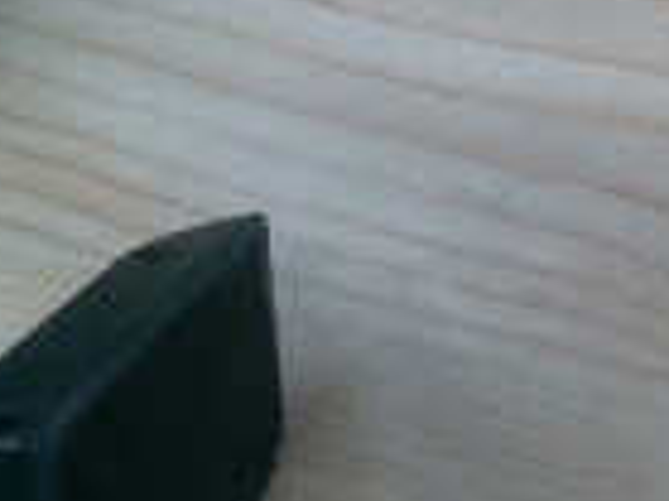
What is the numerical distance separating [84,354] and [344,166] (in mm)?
53

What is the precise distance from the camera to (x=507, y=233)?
11.1 cm

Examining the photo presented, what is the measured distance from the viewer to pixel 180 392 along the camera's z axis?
77 millimetres

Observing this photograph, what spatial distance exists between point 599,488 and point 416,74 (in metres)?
0.052

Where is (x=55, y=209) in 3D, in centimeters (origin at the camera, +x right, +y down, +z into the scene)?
(-2.9, -0.5, 12.5)

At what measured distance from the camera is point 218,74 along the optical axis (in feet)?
0.422

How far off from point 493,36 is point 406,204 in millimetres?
24

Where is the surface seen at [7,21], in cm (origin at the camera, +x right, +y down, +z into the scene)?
(-3.8, -2.8, 13.9)

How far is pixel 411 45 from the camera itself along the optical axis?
12.4cm

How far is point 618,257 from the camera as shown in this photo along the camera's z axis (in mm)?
106

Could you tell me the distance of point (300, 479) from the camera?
0.342ft

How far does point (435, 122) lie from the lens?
119 millimetres

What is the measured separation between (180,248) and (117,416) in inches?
0.78

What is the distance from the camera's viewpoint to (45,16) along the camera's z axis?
0.138m

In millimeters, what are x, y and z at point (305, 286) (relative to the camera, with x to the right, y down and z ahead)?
(-2, 4, 114)

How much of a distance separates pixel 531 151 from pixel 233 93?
1.40 inches

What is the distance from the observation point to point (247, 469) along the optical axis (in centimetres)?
9.0
